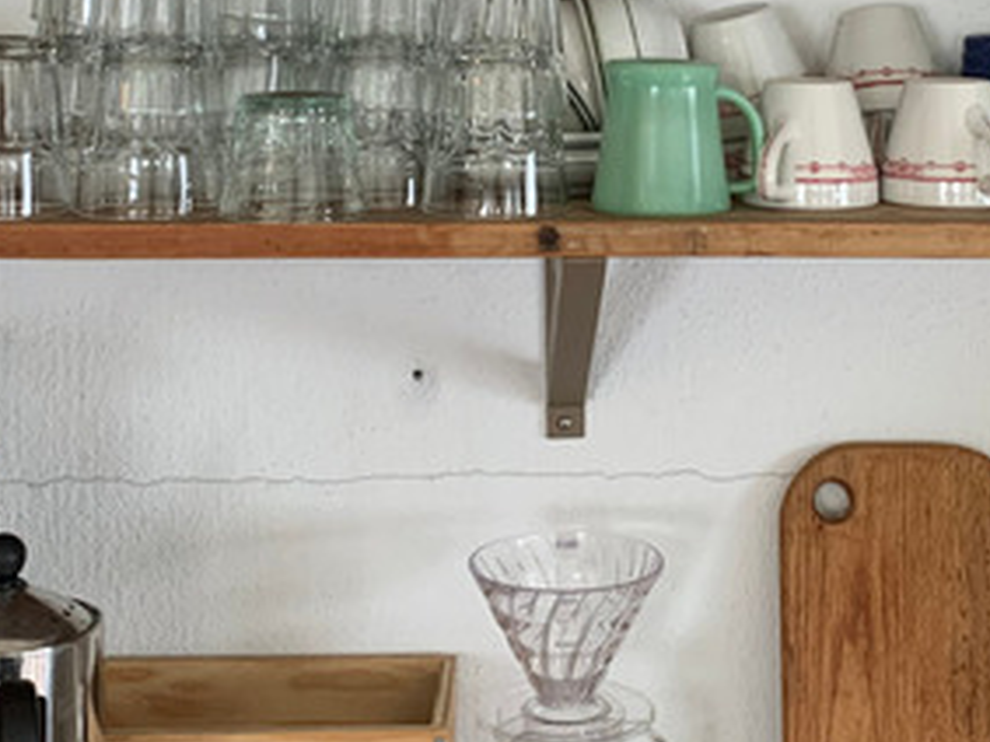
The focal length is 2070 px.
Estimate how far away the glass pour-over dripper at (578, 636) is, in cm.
162.8
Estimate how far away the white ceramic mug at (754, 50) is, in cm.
170.1
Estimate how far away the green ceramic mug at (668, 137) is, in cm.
149.1
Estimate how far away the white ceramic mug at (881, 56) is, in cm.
171.4
